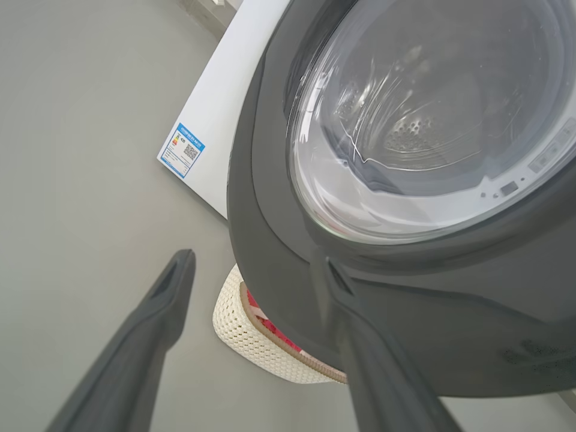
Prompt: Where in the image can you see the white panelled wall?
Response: Not in the image

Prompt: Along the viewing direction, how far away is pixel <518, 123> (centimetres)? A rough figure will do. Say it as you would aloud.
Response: Forty-five centimetres

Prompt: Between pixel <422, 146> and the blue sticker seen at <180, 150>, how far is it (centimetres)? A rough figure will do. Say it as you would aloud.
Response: Forty-six centimetres

